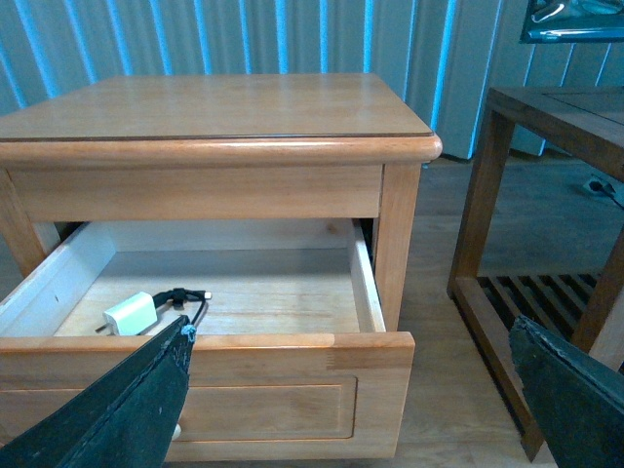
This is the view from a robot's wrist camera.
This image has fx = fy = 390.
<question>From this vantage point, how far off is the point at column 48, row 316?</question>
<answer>16.2 in</answer>
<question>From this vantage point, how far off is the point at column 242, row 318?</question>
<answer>17.5 in</answer>
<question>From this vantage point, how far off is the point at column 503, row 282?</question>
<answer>34.6 in</answer>
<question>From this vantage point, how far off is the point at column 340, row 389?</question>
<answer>11.5 in</answer>
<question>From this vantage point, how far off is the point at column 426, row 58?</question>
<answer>56.4 in</answer>
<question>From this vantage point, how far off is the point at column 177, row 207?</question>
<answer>15.9 in</answer>
